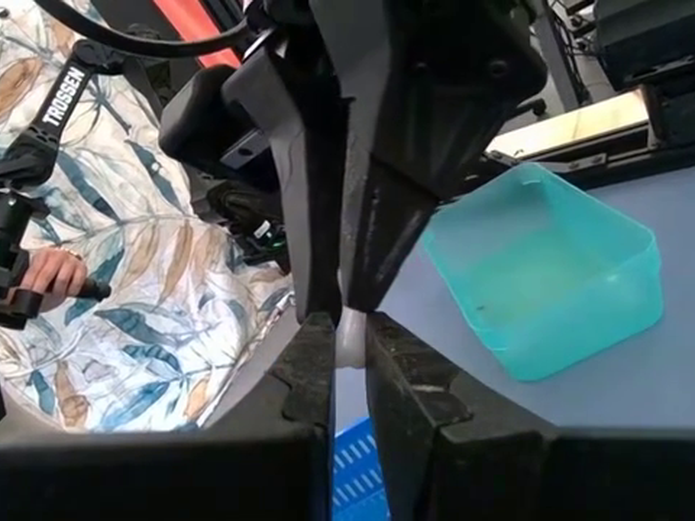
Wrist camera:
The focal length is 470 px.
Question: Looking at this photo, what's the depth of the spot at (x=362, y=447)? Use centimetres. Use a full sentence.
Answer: The distance from the camera to the spot at (x=362, y=447) is 33.3 cm.

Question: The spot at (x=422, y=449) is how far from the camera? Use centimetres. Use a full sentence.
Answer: The range from the camera to the spot at (x=422, y=449) is 6.9 cm.

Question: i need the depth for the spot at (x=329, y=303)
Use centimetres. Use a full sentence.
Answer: The spot at (x=329, y=303) lies at roughly 11.4 cm from the camera.

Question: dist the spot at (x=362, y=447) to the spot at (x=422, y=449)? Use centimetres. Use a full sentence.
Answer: The estimated distance from the spot at (x=422, y=449) to the spot at (x=362, y=447) is 28.3 cm.

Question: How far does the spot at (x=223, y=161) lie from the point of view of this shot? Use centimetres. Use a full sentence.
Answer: The camera sees the spot at (x=223, y=161) at a depth of 19.2 cm.

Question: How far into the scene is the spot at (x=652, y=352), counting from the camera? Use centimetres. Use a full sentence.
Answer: The camera sees the spot at (x=652, y=352) at a depth of 32.5 cm.

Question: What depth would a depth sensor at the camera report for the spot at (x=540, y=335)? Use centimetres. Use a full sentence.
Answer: The spot at (x=540, y=335) sits 32.6 cm from the camera.

